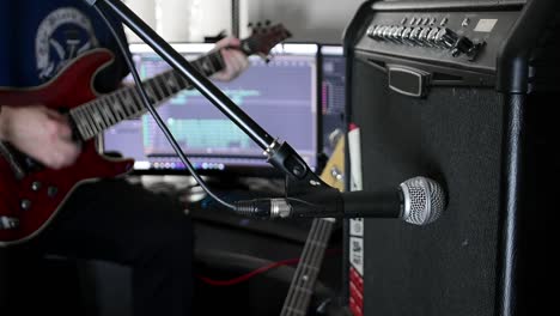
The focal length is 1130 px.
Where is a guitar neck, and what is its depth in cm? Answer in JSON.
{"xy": [133, 99], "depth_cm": 236.1}
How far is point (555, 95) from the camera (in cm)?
122.8
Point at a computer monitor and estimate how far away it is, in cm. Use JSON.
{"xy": [212, 129], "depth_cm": 254.8}
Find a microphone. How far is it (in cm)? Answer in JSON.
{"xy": [357, 204], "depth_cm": 133.5}
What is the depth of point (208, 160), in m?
2.565
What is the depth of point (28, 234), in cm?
231.0
